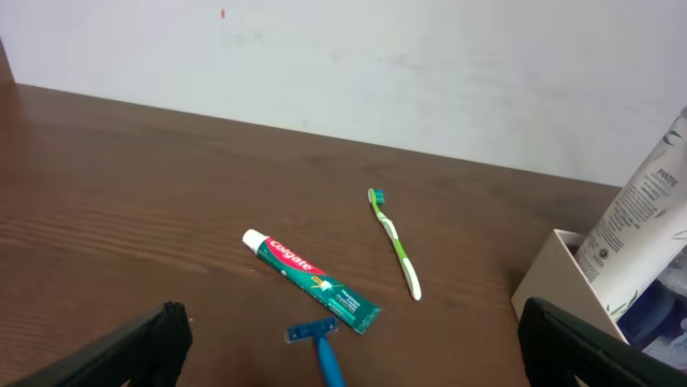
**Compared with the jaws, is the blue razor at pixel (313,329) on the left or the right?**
left

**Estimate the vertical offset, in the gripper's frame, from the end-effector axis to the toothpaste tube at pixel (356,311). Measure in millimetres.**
145 mm down

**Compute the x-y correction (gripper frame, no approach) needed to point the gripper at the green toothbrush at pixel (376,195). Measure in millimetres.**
38 mm to the right, 129 mm down

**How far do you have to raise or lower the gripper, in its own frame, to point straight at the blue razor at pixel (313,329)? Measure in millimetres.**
149 mm down

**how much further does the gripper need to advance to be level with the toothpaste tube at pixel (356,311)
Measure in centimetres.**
about 15.0 cm

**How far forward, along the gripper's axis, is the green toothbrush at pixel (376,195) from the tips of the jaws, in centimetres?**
about 33.7 cm

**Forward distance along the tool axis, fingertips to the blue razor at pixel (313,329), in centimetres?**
about 13.3 cm

